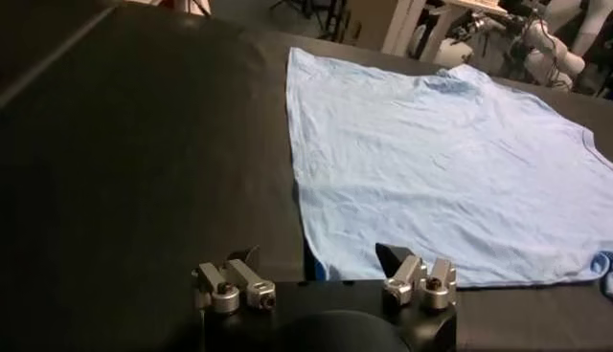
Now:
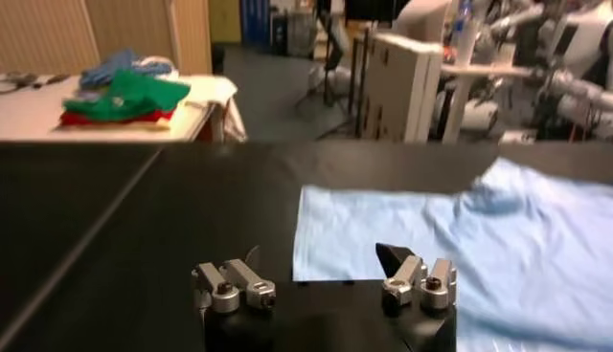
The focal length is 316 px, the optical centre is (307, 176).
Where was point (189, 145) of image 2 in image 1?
[149, 7]
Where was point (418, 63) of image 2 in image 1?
out of view
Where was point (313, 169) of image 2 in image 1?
[283, 56]
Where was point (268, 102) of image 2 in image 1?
[242, 1]
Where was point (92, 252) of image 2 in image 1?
[42, 89]
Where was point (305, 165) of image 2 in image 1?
[275, 50]
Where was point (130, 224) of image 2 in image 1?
[85, 71]
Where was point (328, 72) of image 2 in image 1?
out of view
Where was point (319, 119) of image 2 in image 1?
[295, 29]
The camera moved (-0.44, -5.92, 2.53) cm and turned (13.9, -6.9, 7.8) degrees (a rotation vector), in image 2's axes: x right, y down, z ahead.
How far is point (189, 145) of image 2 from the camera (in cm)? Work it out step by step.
In image 1: (149, 7)
Lens distortion: small
Corrected for the turn = (149, 7) rotated by (-13.9, 6.9, -7.8) degrees = (191, 118)
Disparity in y = 118 - 145 = -27 px
Pixels from centre = 118 - 176 = -58 px
Depth = (focal length * move down - pixels from centre * move ahead) / disparity = (316 * (-5.92) - (-58) * 2.53) / (-27) = (-1870.72 - (-146.74)) / (-27) = -1723.98 / (-27) = 63.9 cm
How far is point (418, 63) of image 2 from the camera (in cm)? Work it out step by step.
In image 1: out of view, so can't triangulate
Depth ≈ 124.9 cm
